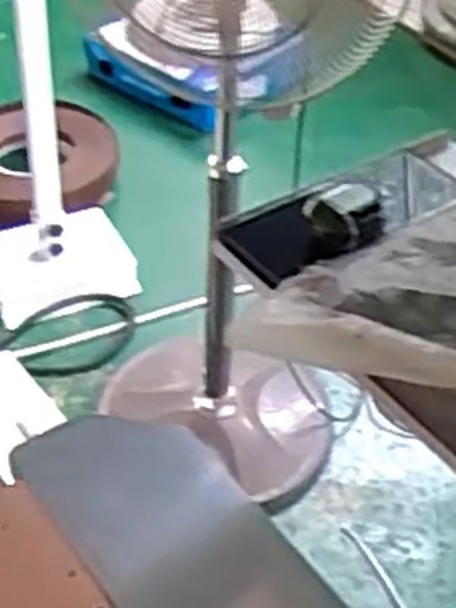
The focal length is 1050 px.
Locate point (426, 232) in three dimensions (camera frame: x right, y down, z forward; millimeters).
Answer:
(119, -43, 626)

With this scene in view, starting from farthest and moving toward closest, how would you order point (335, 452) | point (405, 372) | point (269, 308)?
1. point (335, 452)
2. point (269, 308)
3. point (405, 372)

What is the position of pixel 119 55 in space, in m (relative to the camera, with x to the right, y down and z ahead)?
(-0.244, -0.559, 2.350)

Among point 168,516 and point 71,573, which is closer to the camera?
point 71,573

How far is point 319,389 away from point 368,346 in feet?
4.540

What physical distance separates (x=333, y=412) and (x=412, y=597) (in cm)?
35.2

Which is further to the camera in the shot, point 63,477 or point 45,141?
point 45,141

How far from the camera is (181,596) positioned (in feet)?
2.510

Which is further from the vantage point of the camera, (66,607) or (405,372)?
(66,607)

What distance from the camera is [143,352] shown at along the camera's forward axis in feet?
6.523

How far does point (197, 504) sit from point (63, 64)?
1998mm

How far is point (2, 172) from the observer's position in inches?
88.96

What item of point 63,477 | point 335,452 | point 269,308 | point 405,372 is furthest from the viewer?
point 335,452

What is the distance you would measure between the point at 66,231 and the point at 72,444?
138.3 centimetres

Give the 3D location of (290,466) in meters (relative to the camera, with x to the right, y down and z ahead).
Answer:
(0.108, 0.276, 1.822)

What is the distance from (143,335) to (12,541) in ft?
4.515

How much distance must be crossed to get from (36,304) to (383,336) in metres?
1.567

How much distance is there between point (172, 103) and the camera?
7.763 ft

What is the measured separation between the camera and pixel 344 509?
1757 mm

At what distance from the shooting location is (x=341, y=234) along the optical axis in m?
0.623

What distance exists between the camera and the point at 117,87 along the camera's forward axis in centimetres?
243.8

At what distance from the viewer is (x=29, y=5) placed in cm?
172.4

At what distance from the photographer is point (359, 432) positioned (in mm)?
1869
